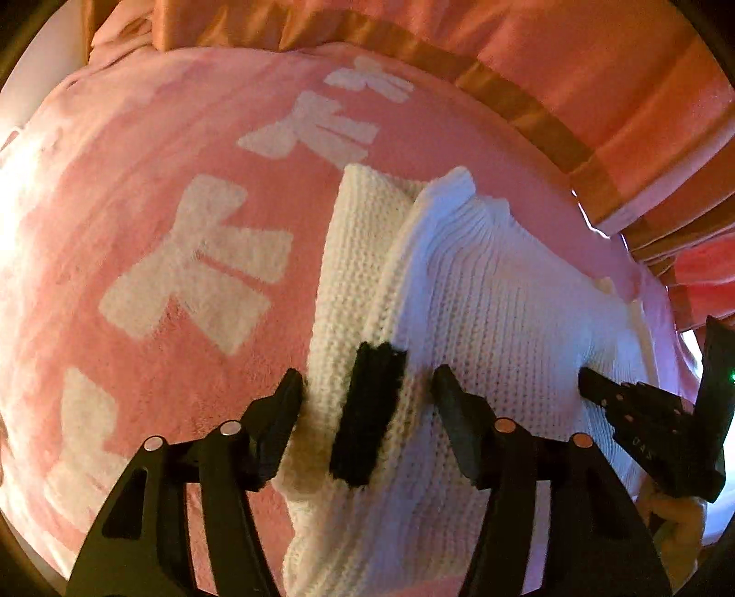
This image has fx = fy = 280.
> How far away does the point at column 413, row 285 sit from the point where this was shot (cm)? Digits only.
12.7
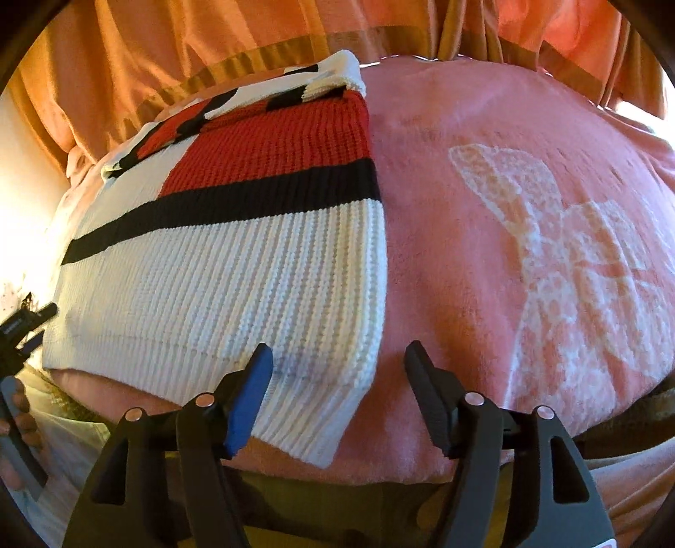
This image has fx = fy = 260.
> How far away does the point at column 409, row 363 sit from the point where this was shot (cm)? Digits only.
10.4
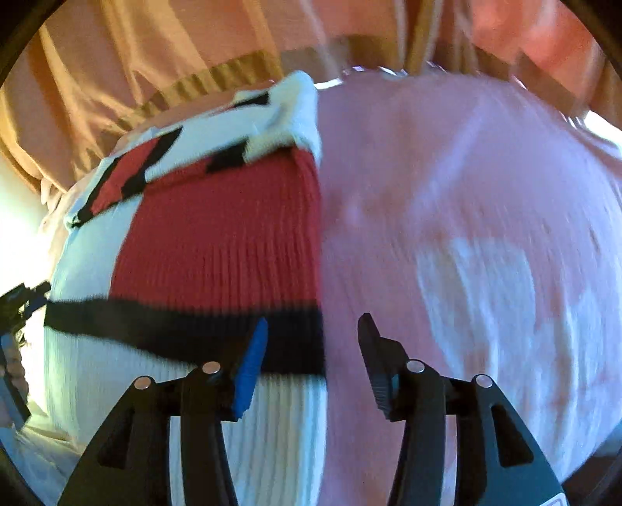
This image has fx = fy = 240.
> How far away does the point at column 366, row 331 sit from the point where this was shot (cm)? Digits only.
9.9
